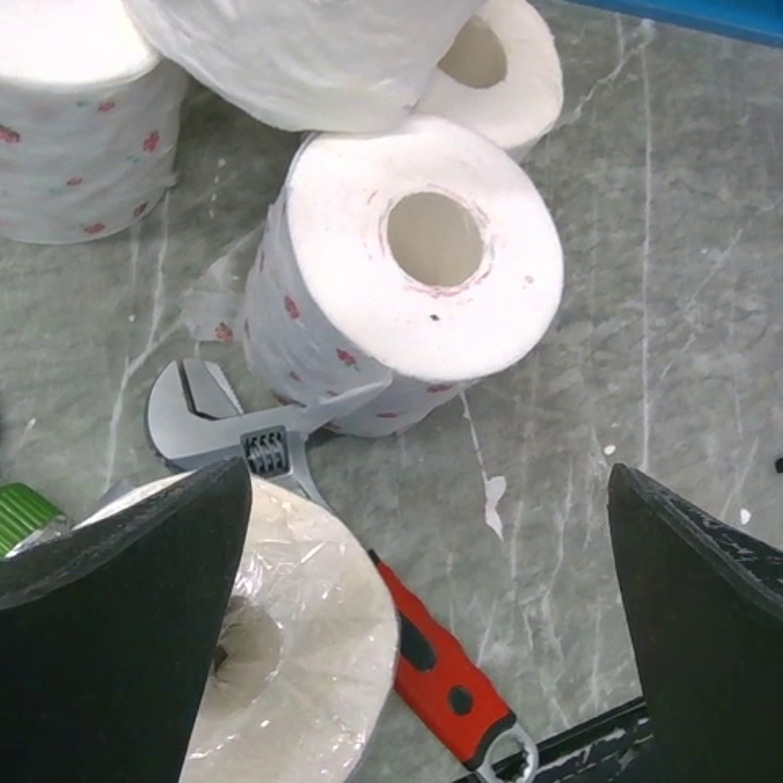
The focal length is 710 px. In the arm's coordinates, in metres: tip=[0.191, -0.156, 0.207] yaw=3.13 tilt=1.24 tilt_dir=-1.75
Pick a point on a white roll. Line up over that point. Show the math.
White roll: at (22, 90)
Spot straight below the gripper: (311, 529)
Offset right in the picture: about -0.106 m
Offset up in the picture: about 0.131 m
Picture right, in the arm's axes = (cos(yaw), sin(yaw)) = (cos(3.13), sin(3.13)) = (-1.000, 0.012)
Picture up, in the arm's axes = (-sin(yaw), cos(yaw)) = (-0.012, -1.000)
Move = offset right * picture right + offset up * picture up = -0.106 * (-1.000, 0.012) + 0.131 * (-0.012, -1.000) = (0.104, -0.132) m
Target = tip + move = (0.191, -0.156) + (0.104, -0.132) = (0.295, -0.288) m
Length of the move = sqrt(0.104^2 + (-0.132)^2) = 0.168 m
Already lined up (within 0.02 m)? 0.168 >= 0.02, so no
